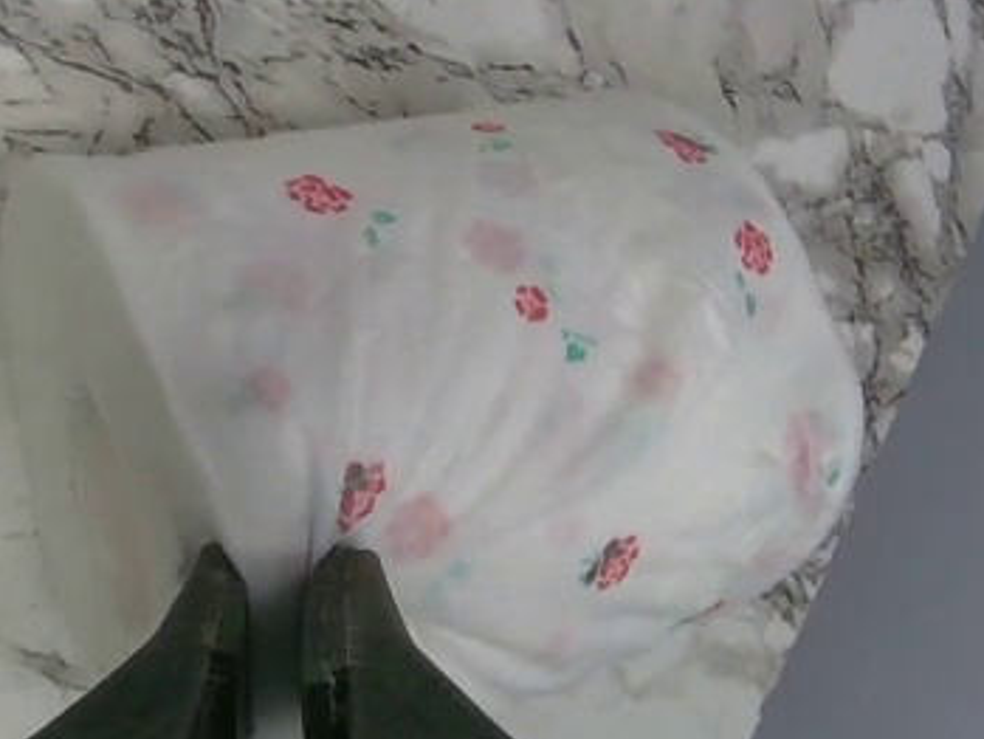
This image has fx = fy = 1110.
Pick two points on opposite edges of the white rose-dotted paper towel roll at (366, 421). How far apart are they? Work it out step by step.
Actual span ≈ 14.7 cm
Edges: (28, 460), (849, 366)
Apparent span = √((849 - 28)² + (460 - 366)²) = 826 px
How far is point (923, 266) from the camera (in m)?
0.351
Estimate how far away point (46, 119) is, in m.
0.207
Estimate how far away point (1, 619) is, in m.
0.228
